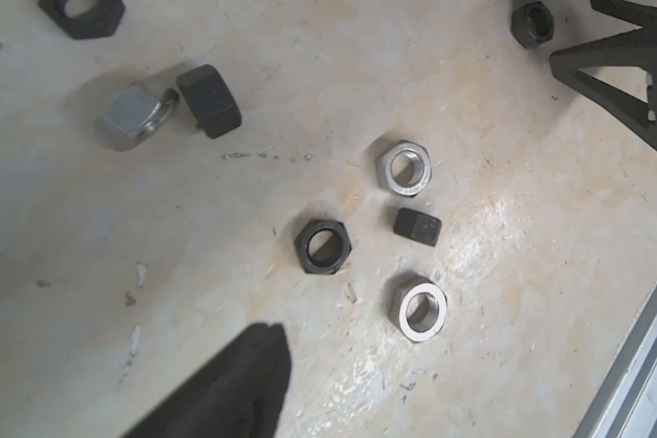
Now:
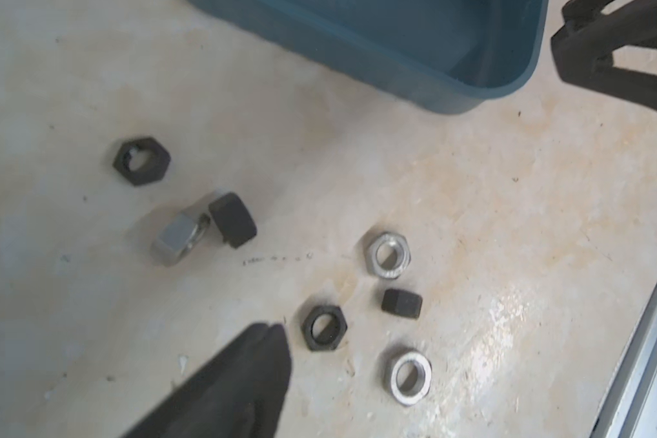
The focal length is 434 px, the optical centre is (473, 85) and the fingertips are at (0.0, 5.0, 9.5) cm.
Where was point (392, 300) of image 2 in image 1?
[408, 223]
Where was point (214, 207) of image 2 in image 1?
[184, 82]
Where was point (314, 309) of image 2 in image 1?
[312, 222]
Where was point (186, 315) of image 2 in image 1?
[146, 214]
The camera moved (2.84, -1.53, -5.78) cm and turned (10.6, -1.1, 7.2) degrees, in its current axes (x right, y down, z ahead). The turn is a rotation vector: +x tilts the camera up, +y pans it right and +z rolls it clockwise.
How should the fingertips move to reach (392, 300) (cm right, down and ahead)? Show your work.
Match in image 1: (408, 223)
Lens distortion: small
With the camera's turn undone = (408, 223) rotated by (-10.6, 1.1, -7.2) degrees = (436, 325)
Disparity in x = 436 − 392 = 44 px
Pixels from centre = 436 − 473 = -37 px
Depth = (focal length × move right − pixels from centre × move ahead) ÷ disparity = (434 × 2.84 − (-37) × (-5.78)) ÷ 44 = (1232.56 − 213.86) ÷ 44 = 1018.7 ÷ 44 = 23.2 cm
Right of the camera ≈ -4.3 cm
Down from the camera ≈ 10.7 cm
From the fingertips = (right, down, depth) − fingertips = (-4.3, 10.7, 23.2) − (0.0, 5.0, 9.5) = (-4.3, 5.7, 13.7) cm
Between the fingers? no
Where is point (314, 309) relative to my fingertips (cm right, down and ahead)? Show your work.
Match in image 1: (312, 222)
Lens distortion: small, but non-square pixels can throw off triangulation
Depth ≈ 23.0 cm
Right of the camera ≈ -8.4 cm
Down from the camera ≈ 11.0 cm
From the fingertips = (right, down, depth) − fingertips = (-8.4, 11.0, 23.0) − (0.0, 5.0, 9.5) = (-8.4, 6.0, 13.5) cm
Between the fingers? no
